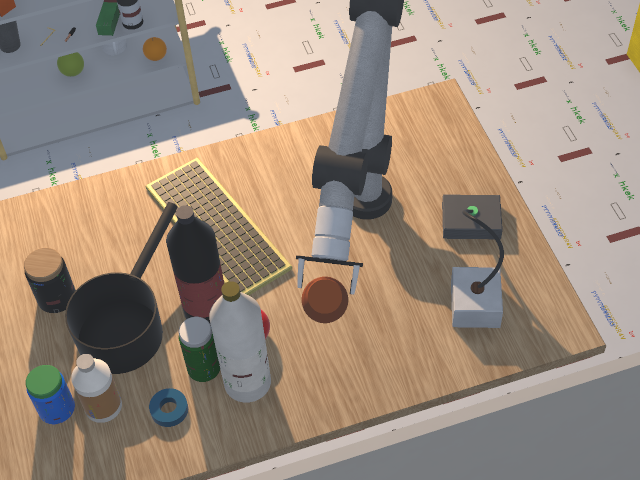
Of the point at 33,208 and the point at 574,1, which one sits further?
the point at 574,1

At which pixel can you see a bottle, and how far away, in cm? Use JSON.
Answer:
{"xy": [195, 263], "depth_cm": 196.9}

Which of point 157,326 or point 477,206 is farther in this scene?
point 477,206

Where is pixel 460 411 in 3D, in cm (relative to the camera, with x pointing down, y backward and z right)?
(24.7, -160.0, 20.3)

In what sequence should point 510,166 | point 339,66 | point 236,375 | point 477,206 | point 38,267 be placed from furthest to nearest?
point 339,66, point 510,166, point 477,206, point 38,267, point 236,375

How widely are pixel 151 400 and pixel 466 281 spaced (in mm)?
631

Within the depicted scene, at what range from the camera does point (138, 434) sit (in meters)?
2.02

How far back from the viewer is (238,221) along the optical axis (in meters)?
2.27

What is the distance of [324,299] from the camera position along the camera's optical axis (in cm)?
192.5

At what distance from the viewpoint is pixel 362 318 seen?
84.40 inches

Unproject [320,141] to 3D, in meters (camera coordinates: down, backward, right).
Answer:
(-0.214, -2.416, 0.001)

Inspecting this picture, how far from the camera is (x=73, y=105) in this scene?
3.47 metres

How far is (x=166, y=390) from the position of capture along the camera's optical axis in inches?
80.50

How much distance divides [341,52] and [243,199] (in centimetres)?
137.3

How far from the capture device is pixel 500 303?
6.827 feet

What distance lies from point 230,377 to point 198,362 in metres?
0.07

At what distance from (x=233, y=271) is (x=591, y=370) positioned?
0.82m

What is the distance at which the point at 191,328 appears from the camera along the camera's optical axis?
6.497 feet
